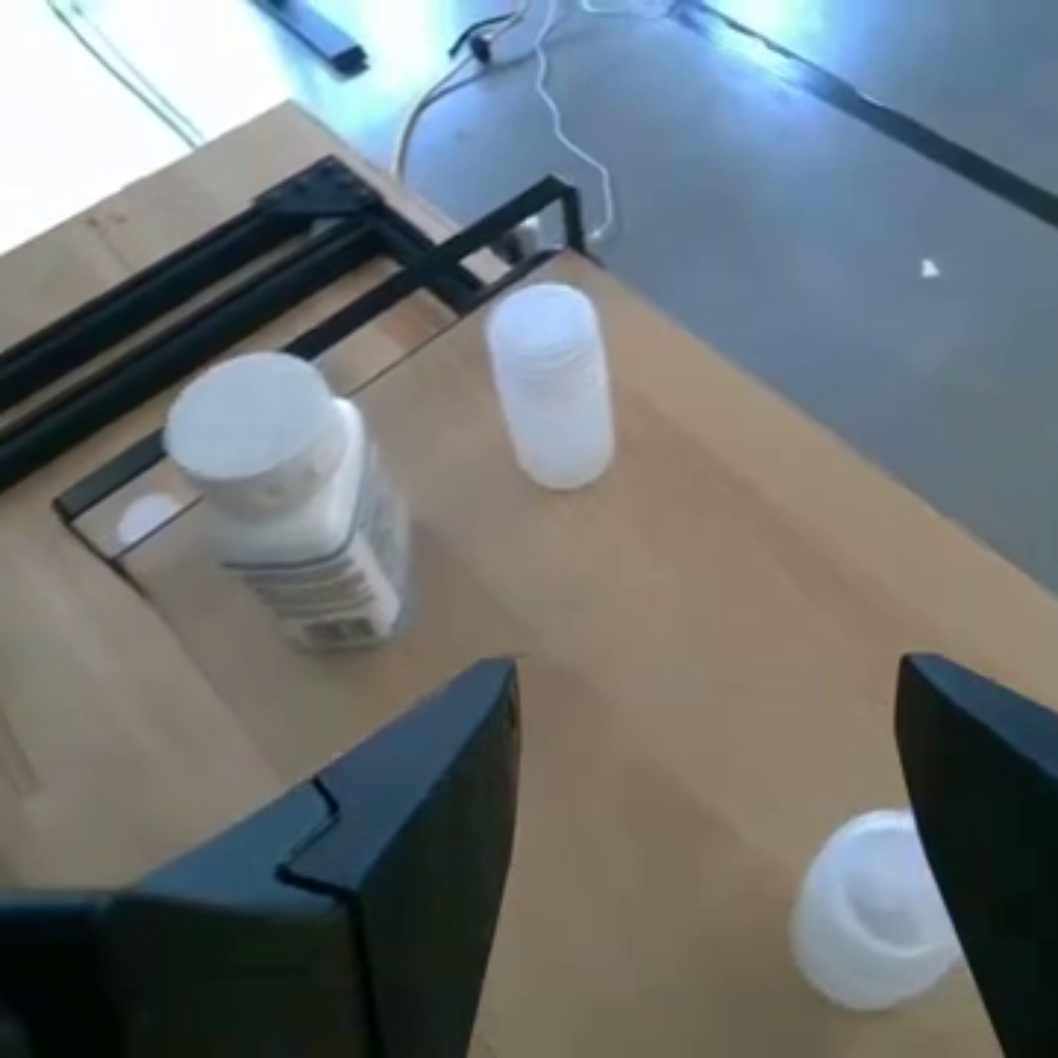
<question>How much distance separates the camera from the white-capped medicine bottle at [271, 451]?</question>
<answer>8.8 in.</answer>
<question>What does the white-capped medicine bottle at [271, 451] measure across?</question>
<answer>1.8 in.</answer>
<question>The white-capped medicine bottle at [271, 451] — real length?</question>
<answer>3.5 in.</answer>
